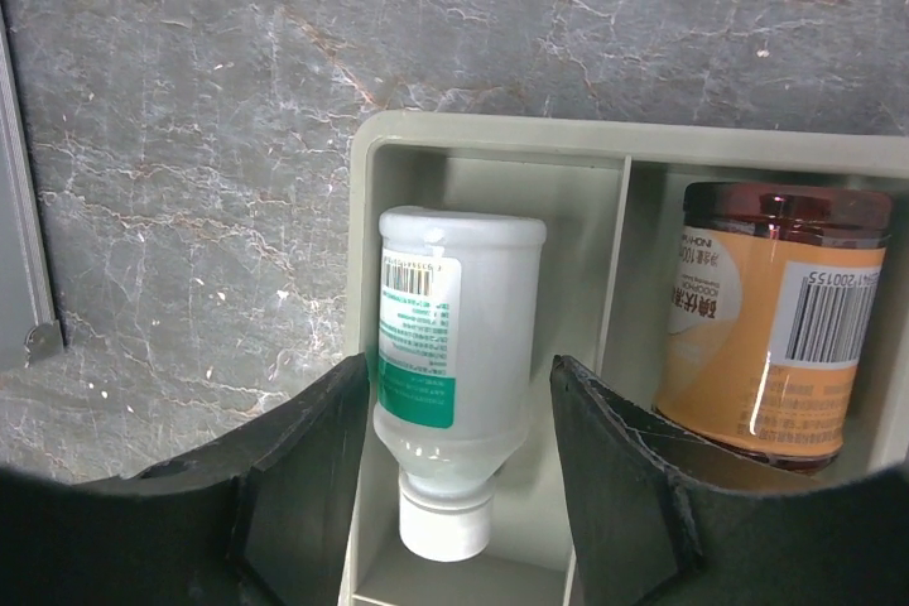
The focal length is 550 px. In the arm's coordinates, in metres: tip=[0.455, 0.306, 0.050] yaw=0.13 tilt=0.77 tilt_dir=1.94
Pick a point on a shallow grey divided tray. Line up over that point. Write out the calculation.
Shallow grey divided tray: pixel (587, 176)
Going straight down, the gripper lands at: (458, 366)
Offset right in the picture ≈ 0.033 m
Offset up in the picture ≈ 0.053 m
Picture right, in the arm's axes = (cos(yaw), sin(yaw)) = (cos(0.13), sin(0.13)) = (0.992, 0.130)
Picture up, in the arm's axes = (-sin(yaw), cos(yaw)) = (-0.130, 0.992)
Move = offset right × picture right + offset up × picture up = 0.033 × (0.992, 0.130) + 0.053 × (-0.130, 0.992) = (0.026, 0.057) m
New position = tip + move = (0.455, 0.306) + (0.026, 0.057) = (0.481, 0.363) m
Distance to move = √(0.026² + 0.057²) = 0.063 m
Already lined up (within 0.02 m)? 0.063 ≥ 0.02, so no
